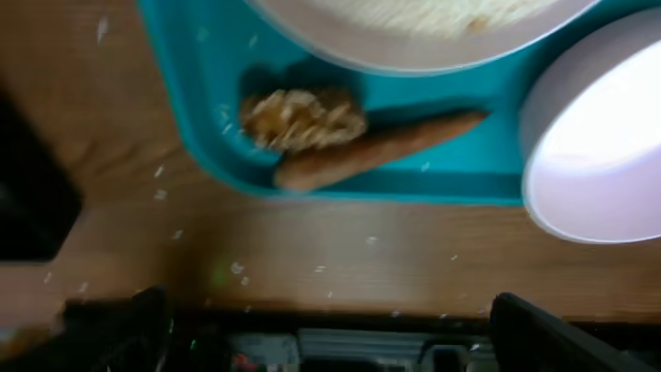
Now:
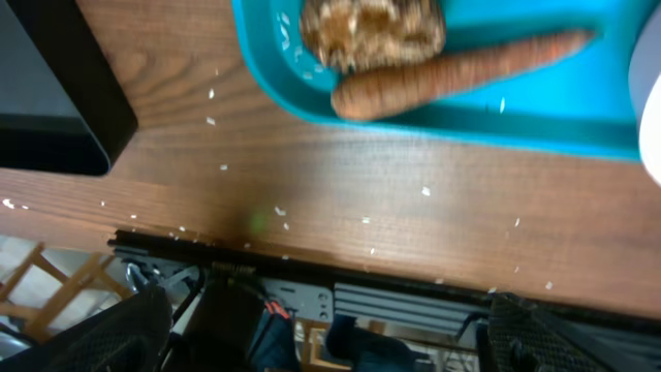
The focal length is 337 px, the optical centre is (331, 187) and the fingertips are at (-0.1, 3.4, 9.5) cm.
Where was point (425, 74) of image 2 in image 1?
[355, 154]
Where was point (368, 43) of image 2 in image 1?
[302, 132]
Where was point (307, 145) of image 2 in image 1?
[255, 210]
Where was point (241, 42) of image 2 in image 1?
[181, 129]
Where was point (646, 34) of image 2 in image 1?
[526, 108]
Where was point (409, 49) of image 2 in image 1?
[338, 134]
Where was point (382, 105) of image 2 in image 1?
[321, 180]
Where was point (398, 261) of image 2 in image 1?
[355, 300]
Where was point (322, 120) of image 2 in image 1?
[268, 193]
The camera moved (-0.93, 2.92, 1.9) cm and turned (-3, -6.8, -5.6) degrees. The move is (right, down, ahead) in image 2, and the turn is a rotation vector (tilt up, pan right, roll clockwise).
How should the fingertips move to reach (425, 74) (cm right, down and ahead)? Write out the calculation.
Match in image 1: (355, 154)
Lens distortion: small
Corrected for the turn = (355, 154) rotated by (3, 6.8, 5.6) degrees = (400, 140)
Shift in y = 140 − 74 = 66 px
Pixels from centre = 140 − 187 = -47 px
Depth = (focal length × move down − pixels from centre × move ahead) / shift = (337 × 2.92 − (-47) × 1.9) / 66 = (984.04 − (-89.3)) / 66 = 1073.34 / 66 = 16.3 cm
Right of the camera = (x − centre x) × depth / focal length = (425 − 331) × 16.3 / 337 = 4.5 cm
Down from the camera = (y − centre y) × depth / focal length = (74 − 187) × 16.3 / 337 = -5.5 cm
Offset = (right, down, depth) − fingertips = (4.5, -5.5, 16.3) − (-0.1, 3.4, 9.5) = (4.6, -8.9, 6.8) cm
Between the fingers? no
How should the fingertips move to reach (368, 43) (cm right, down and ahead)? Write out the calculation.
Match in image 1: (302, 132)
Lens distortion: small
Corrected for the turn = (302, 132) rotated by (3, 6.8, 5.6) degrees = (348, 113)
Shift in y = 113 − 43 = 70 px
Pixels from centre = 113 − 187 = -74 px
Depth = (focal length × move down − pixels from centre × move ahead) / shift = (337 × 2.92 − (-74) × 1.9) / 70 = (984.04 − (-140.6)) / 70 = 1124.64 / 70 = 16.1 cm
Right of the camera = (x − centre x) × depth / focal length = (368 − 331) × 16.1 / 337 = 1.8 cm
Down from the camera = (y − centre y) × depth / focal length = (43 − 187) × 16.1 / 337 = -6.9 cm
Offset = (right, down, depth) − fingertips = (1.8, -6.9, 16.1) − (-0.1, 3.4, 9.5) = (1.9, -10.3, 6.6) cm
Between the fingers? no
